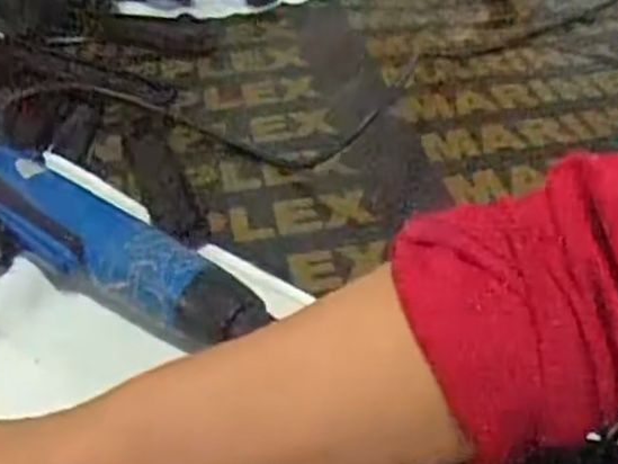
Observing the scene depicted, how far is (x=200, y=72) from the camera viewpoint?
2.152 feet

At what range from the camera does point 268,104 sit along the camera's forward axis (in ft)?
2.034

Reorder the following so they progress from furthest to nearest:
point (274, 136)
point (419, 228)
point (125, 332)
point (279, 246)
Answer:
1. point (274, 136)
2. point (279, 246)
3. point (125, 332)
4. point (419, 228)

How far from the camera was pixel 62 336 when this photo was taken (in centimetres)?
42.1

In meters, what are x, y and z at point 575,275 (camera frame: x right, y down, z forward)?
(0.094, 0.015, 0.296)

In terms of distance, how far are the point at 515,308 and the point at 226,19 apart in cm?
51.2

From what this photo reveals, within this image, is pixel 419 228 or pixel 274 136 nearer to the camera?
pixel 419 228

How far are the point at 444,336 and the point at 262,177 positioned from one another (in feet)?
0.875

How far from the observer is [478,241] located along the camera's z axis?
1.003ft

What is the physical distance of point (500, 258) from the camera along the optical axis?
299 mm

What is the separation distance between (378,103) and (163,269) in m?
0.257

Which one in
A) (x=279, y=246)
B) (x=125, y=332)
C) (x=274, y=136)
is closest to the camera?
(x=125, y=332)

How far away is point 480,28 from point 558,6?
3.43 inches

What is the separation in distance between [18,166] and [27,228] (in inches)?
1.71

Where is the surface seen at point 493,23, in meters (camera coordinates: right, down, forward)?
(0.156, -0.177, 0.708)

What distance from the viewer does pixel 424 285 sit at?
302mm

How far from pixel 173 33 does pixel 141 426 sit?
1.667 feet

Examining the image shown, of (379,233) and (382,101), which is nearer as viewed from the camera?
(379,233)

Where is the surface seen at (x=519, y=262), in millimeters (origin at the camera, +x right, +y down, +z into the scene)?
(75, 11, 297)

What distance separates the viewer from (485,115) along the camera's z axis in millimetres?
588

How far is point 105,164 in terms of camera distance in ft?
1.756

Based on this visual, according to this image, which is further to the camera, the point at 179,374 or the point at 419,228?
the point at 419,228

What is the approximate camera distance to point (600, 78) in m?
0.626
